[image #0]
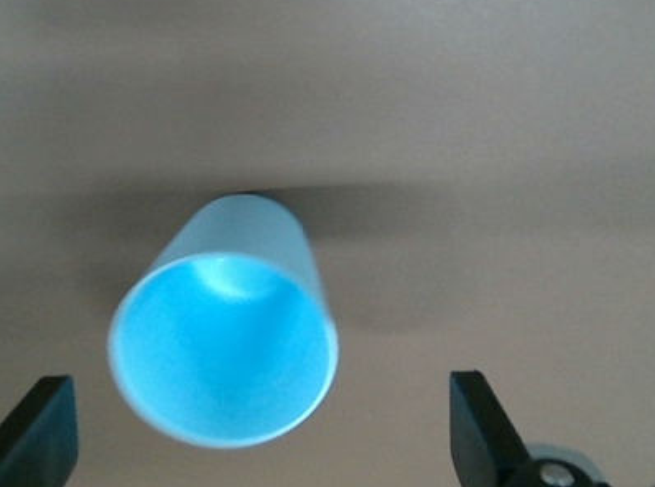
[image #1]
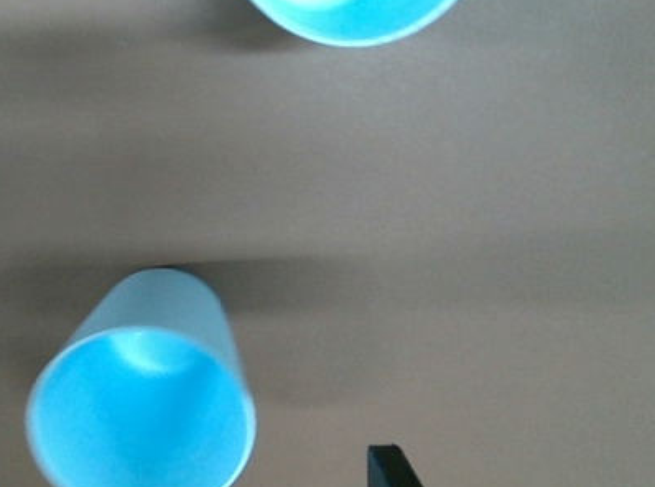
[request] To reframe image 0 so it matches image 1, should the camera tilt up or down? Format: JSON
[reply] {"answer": "up"}
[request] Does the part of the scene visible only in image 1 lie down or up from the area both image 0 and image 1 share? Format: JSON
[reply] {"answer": "up"}
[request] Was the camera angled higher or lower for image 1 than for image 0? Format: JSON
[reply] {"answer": "higher"}
